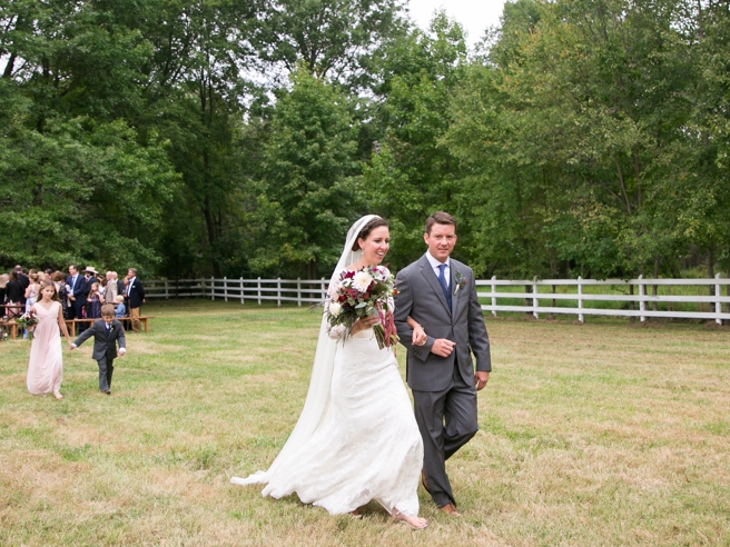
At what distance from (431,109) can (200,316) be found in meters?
13.1

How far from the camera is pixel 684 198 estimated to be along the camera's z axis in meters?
18.4

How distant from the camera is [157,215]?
30.6 metres

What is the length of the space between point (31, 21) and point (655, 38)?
21157 millimetres

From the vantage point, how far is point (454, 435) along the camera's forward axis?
16.9ft

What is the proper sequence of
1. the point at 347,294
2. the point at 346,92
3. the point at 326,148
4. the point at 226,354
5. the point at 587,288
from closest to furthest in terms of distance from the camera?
the point at 347,294 → the point at 226,354 → the point at 587,288 → the point at 326,148 → the point at 346,92

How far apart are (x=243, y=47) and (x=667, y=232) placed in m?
30.6

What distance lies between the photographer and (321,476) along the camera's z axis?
17.6 feet

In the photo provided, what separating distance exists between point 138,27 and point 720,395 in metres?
32.1

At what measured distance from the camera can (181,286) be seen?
42.2 metres

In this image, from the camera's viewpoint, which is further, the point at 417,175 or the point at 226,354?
the point at 417,175

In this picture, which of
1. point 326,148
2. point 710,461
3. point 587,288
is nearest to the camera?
point 710,461

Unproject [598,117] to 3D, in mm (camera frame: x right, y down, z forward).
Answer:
(6378, -4275, 19962)

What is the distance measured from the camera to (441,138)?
27.6 m

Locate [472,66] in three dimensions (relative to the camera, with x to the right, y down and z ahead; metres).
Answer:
(4.60, -8.87, 31.35)

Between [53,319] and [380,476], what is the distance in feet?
25.8

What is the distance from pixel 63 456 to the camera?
7.01 metres

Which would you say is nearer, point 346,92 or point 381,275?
point 381,275

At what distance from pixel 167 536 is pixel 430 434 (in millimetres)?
1848

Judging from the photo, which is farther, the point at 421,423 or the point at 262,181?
the point at 262,181

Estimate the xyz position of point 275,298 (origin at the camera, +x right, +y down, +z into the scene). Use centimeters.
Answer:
(-422, 118, 3493)

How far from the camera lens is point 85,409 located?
9571 mm

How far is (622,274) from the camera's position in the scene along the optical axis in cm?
2789
